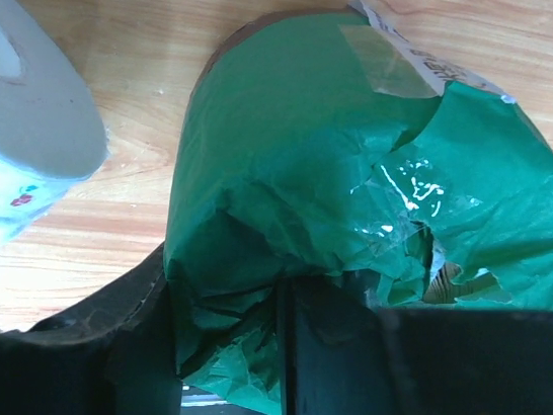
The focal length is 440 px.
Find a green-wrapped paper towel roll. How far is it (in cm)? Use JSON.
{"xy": [371, 174], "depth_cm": 9.8}
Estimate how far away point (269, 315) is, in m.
0.111
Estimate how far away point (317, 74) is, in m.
0.115
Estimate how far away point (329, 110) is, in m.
0.099
